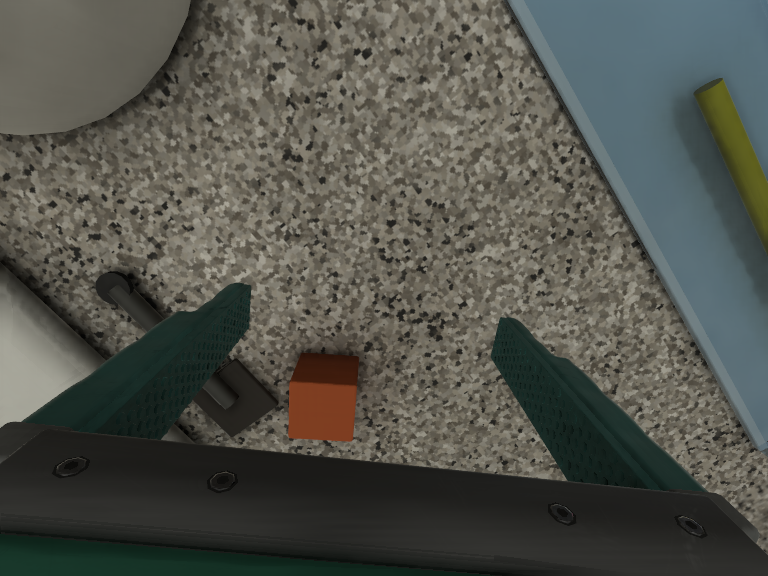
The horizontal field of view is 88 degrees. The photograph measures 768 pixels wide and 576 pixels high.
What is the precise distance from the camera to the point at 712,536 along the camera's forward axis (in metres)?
0.069

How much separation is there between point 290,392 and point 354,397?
0.047 metres

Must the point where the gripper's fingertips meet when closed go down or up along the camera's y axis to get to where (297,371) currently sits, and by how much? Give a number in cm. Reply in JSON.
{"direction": "down", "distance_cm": 4.6}

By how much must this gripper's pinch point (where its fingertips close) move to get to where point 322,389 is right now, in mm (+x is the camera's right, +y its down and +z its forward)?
(-41, 57, 85)

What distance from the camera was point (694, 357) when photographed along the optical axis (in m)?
0.349

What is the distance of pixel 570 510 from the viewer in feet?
0.231

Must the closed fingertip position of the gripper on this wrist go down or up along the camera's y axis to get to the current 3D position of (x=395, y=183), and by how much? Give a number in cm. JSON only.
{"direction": "up", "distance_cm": 9.7}

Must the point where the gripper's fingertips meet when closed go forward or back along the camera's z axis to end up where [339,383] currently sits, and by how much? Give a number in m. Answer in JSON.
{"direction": "forward", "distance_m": 0.086}

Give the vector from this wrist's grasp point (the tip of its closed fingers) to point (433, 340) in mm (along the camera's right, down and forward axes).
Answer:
(47, 27, 130)

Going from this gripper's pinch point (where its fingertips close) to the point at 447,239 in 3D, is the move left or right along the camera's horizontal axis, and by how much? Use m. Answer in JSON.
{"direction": "right", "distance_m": 0.055}

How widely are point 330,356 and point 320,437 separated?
0.064 m

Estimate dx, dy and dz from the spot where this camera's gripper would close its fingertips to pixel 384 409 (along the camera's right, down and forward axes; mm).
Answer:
(5, 92, 148)

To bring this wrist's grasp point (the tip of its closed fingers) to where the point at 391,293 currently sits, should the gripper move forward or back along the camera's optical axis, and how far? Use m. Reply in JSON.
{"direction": "forward", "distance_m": 0.117}

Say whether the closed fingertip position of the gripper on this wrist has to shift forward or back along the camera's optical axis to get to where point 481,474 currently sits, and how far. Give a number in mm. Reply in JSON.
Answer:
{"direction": "back", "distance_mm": 132}

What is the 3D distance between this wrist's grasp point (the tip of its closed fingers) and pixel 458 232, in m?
0.137

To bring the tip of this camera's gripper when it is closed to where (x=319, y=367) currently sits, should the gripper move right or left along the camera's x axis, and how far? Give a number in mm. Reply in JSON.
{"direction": "left", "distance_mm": 47}

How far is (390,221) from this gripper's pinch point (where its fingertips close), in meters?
0.122

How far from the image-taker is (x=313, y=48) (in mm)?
272

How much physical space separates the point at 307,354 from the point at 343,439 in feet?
0.246

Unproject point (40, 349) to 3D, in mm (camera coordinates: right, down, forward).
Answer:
(-251, 45, 289)
